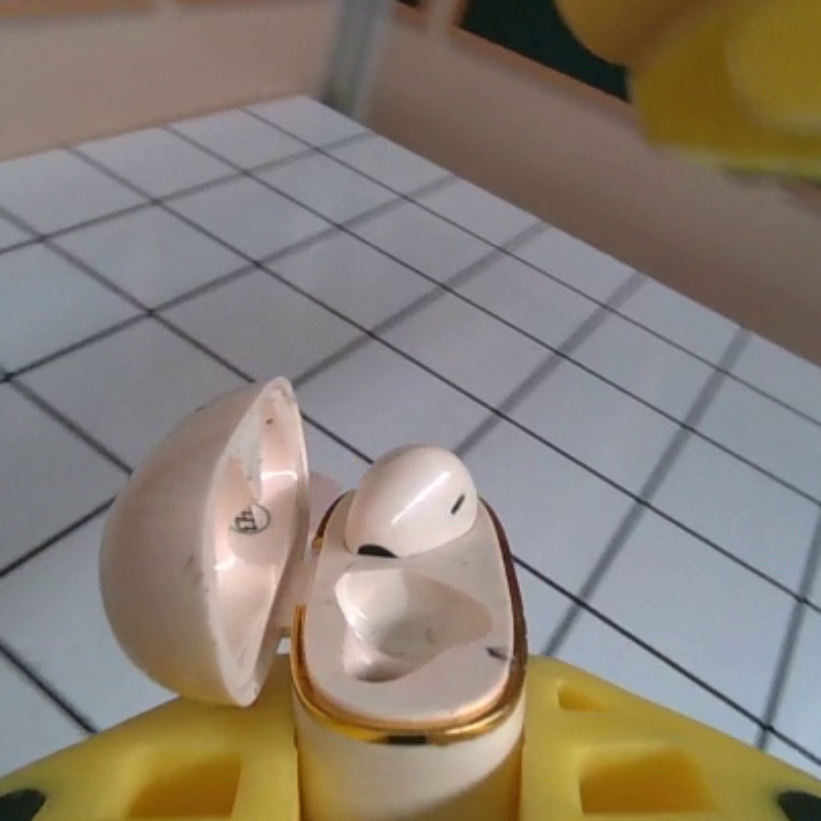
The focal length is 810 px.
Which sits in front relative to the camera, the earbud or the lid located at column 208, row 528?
The lid
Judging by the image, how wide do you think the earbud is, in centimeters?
1.5 cm
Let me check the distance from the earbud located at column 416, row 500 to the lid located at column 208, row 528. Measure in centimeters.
3.1 cm
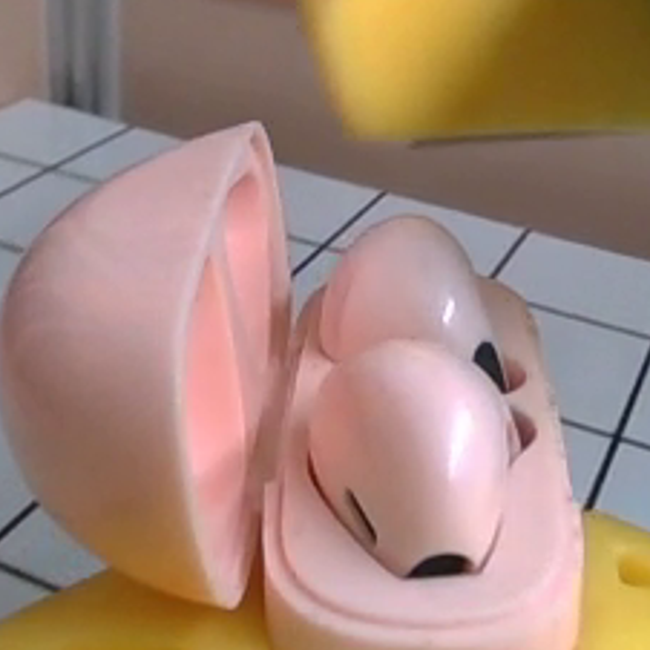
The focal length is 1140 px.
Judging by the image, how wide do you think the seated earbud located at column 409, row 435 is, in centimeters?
1.3 cm
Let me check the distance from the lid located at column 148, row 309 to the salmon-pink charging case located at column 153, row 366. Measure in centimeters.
0.4 cm
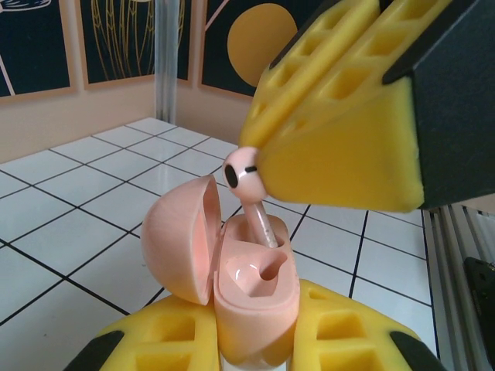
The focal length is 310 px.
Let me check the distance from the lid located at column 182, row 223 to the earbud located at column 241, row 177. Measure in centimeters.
2.1 cm
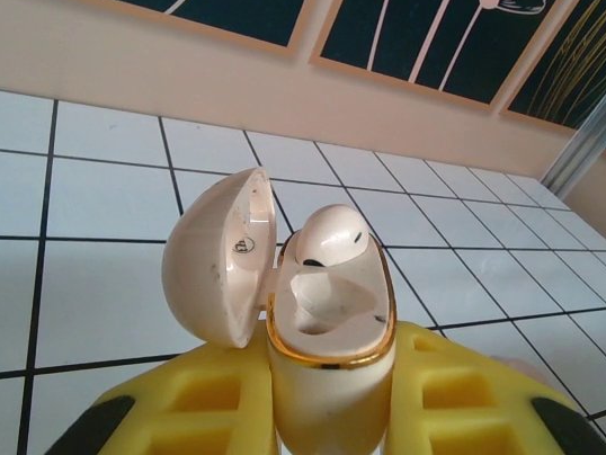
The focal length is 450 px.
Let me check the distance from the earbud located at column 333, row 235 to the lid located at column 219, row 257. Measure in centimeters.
2.9 cm
